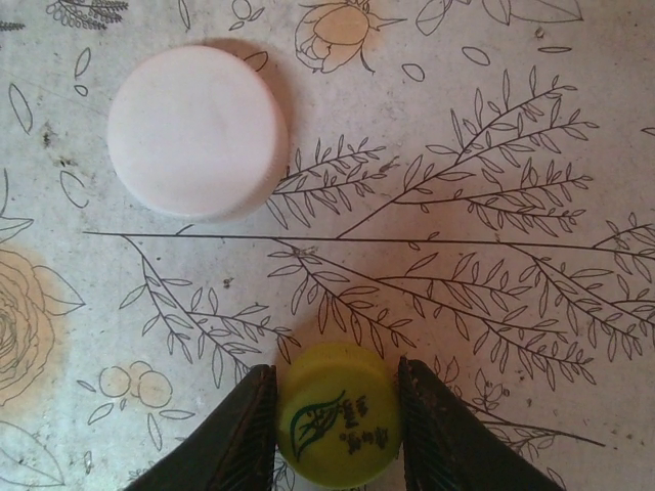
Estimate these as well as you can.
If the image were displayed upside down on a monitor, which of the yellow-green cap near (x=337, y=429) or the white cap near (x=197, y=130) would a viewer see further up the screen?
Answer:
the yellow-green cap
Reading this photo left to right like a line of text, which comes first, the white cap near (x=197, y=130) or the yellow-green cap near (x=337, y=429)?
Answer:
the white cap
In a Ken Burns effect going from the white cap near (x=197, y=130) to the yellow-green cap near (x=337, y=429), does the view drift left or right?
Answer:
right
